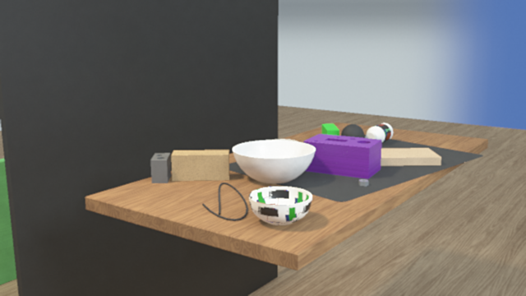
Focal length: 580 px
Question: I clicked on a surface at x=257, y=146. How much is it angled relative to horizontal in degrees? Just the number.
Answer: 73

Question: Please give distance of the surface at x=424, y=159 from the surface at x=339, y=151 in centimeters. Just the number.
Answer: 25

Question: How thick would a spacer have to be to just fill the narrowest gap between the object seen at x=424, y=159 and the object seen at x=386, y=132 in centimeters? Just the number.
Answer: 10

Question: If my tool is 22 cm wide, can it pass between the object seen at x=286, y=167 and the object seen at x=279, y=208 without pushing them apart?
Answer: no

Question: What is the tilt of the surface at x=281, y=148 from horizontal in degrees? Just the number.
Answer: 70

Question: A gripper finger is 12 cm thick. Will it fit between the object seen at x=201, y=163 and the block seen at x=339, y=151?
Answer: yes

